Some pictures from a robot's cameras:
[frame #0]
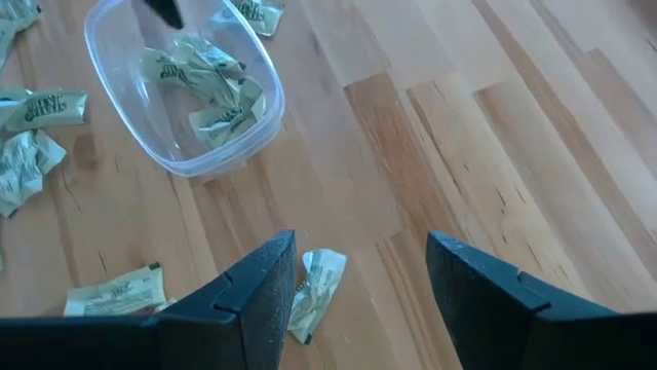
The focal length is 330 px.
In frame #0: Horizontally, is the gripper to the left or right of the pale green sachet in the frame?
right
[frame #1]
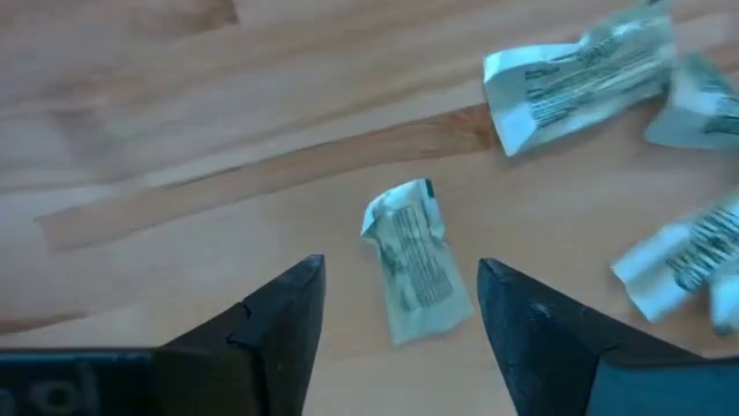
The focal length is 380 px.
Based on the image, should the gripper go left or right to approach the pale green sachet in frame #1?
right
